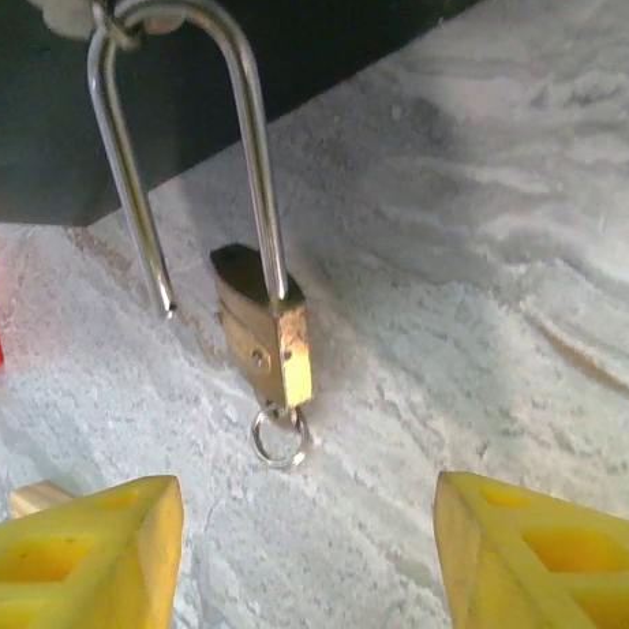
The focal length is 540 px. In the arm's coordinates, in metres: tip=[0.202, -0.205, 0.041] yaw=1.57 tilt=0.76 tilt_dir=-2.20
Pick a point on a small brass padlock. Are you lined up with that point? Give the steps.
Small brass padlock: pixel (261, 302)
Spot straight below the gripper: (383, 463)
Offset right in the image ≈ -0.013 m
Offset up in the image ≈ 0.035 m
Image right, in the arm's axes = (cos(yaw), sin(yaw)) = (cos(1.57), sin(1.57)) = (0.001, 1.000)
Image up, in the arm's axes = (-sin(yaw), cos(yaw)) = (-1.000, 0.001)
Move = offset right × image right + offset up × image up = -0.013 × (0.001, 1.000) + 0.035 × (-1.000, 0.001) = (-0.035, -0.013) m
New position = tip + move = (0.202, -0.205) + (-0.035, -0.013) = (0.167, -0.218) m
Distance to move = √((-0.035)² + (-0.013)²) = 0.037 m
Lined up (within 0.02 m)? 0.037 ≥ 0.02, so no
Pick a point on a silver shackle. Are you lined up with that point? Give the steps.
Silver shackle: pixel (143, 4)
Spot straight below the gripper: (383, 463)
Offset right in the image ≈ -0.002 m
Offset up in the image ≈ 0.074 m
Image right, in the arm's axes = (cos(yaw), sin(yaw)) = (cos(1.57), sin(1.57)) = (0.001, 1.000)
Image up, in the arm's axes = (-sin(yaw), cos(yaw)) = (-1.000, 0.001)
Move = offset right × image right + offset up × image up = -0.002 × (0.001, 1.000) + 0.074 × (-1.000, 0.001) = (-0.074, -0.002) m
New position = tip + move = (0.202, -0.205) + (-0.074, -0.002) = (0.128, -0.207) m
Distance to move = √((-0.074)² + (-0.002)²) = 0.074 m
Lined up (within 0.02 m)? 0.074 ≥ 0.02, so no
